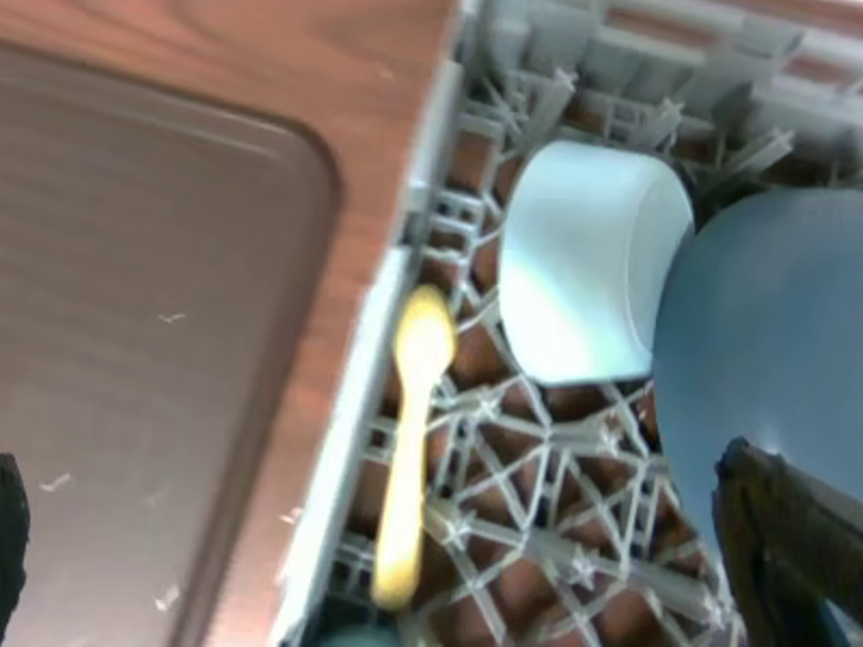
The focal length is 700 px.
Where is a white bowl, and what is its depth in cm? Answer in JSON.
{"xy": [600, 212], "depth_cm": 29.4}
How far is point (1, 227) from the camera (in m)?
0.411
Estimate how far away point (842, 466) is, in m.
0.271
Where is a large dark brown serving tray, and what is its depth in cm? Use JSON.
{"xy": [39, 303], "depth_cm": 39.9}
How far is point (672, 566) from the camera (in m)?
0.357
